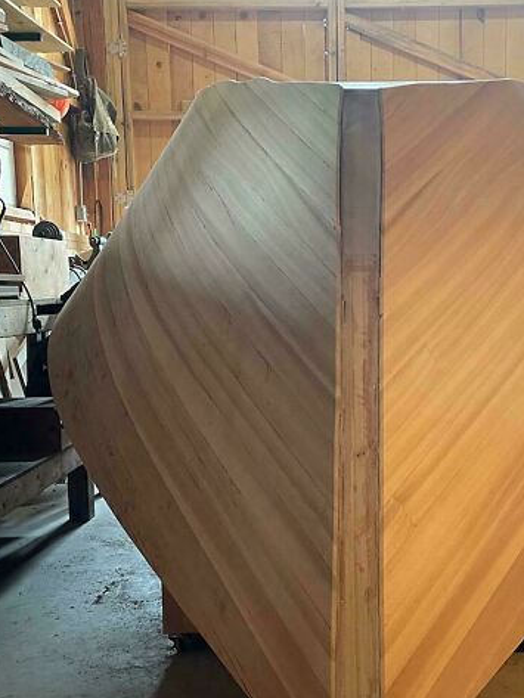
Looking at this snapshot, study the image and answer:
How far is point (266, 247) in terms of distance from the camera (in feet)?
5.84

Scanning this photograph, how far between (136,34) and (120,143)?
2.75 ft

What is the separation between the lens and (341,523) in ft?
4.32

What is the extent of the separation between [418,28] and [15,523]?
5454mm

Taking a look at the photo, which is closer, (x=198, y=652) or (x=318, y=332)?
(x=318, y=332)

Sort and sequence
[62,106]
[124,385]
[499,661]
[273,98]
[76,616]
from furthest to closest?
[62,106]
[76,616]
[273,98]
[124,385]
[499,661]

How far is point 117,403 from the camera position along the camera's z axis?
1.78 m

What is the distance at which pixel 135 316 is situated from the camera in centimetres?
190

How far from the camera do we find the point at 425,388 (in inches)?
58.4

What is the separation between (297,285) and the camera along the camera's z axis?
1.64 metres

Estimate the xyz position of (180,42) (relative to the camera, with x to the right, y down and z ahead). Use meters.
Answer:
(-0.61, -2.36, 7.64)

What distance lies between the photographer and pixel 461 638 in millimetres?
1290

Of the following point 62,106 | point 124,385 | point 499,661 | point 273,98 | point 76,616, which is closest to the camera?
point 499,661

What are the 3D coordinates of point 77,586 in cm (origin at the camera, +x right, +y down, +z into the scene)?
(-54, 71, 278)

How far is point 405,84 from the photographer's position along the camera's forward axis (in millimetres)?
2076

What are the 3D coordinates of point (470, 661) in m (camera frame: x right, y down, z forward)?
(0.30, 0.45, 1.28)

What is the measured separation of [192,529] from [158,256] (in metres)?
0.71

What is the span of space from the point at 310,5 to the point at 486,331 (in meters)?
6.48

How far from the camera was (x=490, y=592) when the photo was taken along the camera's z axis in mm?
1341

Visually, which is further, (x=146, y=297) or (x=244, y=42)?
(x=244, y=42)

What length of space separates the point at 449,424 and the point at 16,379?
3226 millimetres

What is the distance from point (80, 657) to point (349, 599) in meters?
1.18

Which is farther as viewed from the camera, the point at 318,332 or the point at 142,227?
the point at 142,227
